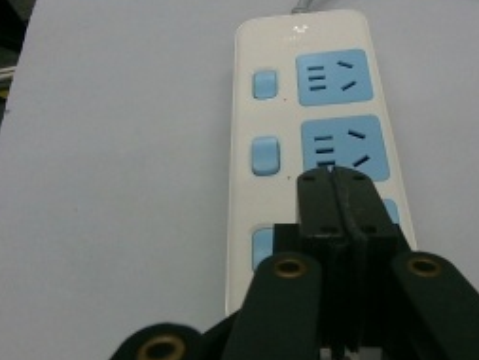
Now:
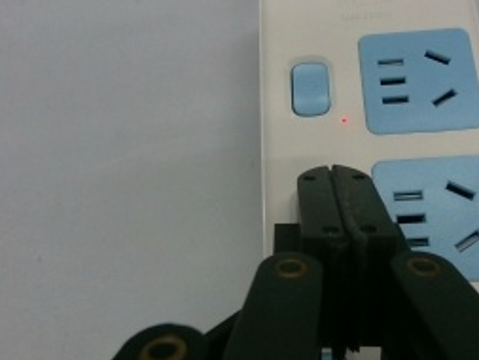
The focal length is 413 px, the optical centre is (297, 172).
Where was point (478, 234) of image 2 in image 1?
[367, 157]
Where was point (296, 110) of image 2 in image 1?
[255, 96]
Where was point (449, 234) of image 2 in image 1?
[349, 158]
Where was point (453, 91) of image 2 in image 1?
[354, 82]
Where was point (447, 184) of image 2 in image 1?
[348, 131]
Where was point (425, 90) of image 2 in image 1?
[336, 81]
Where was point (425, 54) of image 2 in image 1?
[337, 62]
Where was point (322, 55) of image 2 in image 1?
[273, 66]
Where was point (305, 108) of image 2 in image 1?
[261, 95]
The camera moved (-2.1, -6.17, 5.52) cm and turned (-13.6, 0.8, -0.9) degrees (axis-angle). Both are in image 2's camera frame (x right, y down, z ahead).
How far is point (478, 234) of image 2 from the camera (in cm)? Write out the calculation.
Same point in image 1: (367, 157)
Lens distortion: small
With the camera's turn undone = (367, 157) rotated by (13.6, -0.8, 0.9) degrees = (365, 57)
Shift in y = 57 - 234 = -177 px
Pixels from centre = 57 - 172 = -115 px
Depth = (focal length · move down - pixels from centre · move ahead) / shift = (413 · (-6.17) - (-115) · 5.52) / (-177) = (-2548.21 - (-634.8)) / (-177) = -1913.41 / (-177) = 10.8 cm
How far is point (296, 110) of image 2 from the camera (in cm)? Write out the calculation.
Same point in image 1: (255, 96)
Lens distortion: small
With the camera's turn undone = (255, 96) rotated by (13.6, -0.8, 0.9) degrees = (248, -13)
Shift in y = -13 - 110 = -123 px
Pixels from centre = -13 - 172 = -185 px
Depth = (focal length · move down - pixels from centre · move ahead) / shift = (413 · (-6.17) - (-185) · 5.52) / (-123) = (-2548.21 - (-1021.2)) / (-123) = -1527.01 / (-123) = 12.4 cm
